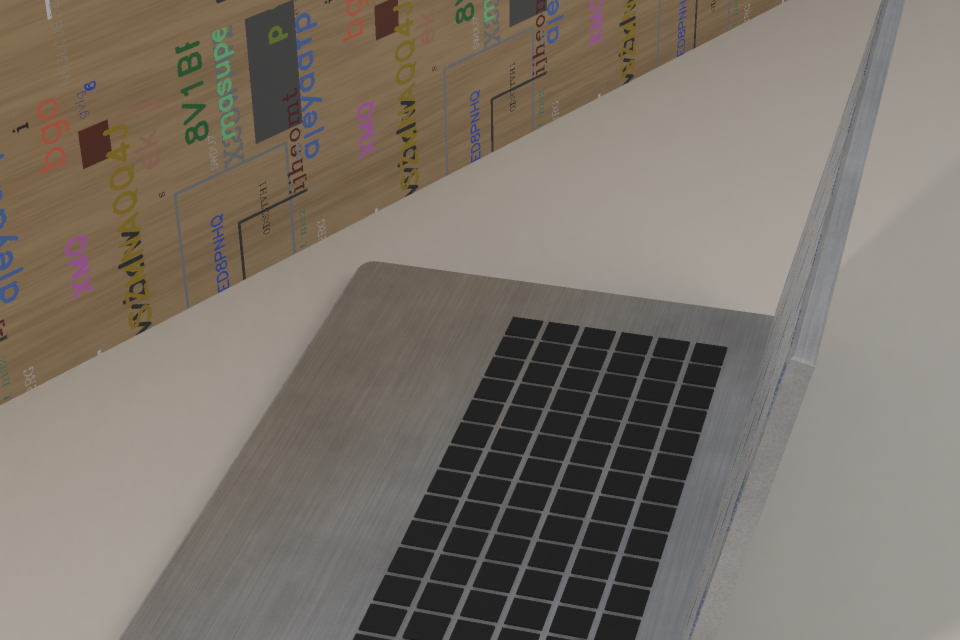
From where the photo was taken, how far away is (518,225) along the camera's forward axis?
109.0cm

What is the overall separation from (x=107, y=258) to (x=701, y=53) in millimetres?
479

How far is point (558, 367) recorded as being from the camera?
0.947 metres

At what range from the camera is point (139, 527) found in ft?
2.847

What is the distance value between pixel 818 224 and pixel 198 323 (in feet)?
1.296

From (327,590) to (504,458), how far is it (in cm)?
11.7

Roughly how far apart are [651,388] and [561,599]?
16.0 cm

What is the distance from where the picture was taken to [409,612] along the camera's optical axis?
0.799 meters

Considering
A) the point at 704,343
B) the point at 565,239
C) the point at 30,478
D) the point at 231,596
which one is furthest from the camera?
the point at 565,239

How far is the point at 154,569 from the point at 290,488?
0.234ft

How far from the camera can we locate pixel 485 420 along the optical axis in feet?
2.988

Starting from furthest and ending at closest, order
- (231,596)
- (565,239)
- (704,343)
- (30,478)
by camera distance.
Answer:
(565,239) > (704,343) > (30,478) > (231,596)

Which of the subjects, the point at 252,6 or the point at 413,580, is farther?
the point at 252,6

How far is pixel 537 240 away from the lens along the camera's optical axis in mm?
1076

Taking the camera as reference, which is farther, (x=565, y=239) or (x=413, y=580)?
(x=565, y=239)

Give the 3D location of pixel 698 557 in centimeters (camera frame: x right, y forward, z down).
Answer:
(9.4, 82.6, 10.2)

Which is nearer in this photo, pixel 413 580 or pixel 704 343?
pixel 413 580

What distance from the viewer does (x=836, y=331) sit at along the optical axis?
3.260ft

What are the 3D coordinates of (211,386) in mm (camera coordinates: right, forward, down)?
(-134, 960, 33)

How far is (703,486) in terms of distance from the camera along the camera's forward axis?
867 millimetres

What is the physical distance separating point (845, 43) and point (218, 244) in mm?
489

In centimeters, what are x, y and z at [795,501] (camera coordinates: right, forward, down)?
(14.4, 87.6, 8.3)

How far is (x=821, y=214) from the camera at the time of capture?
28.85 inches
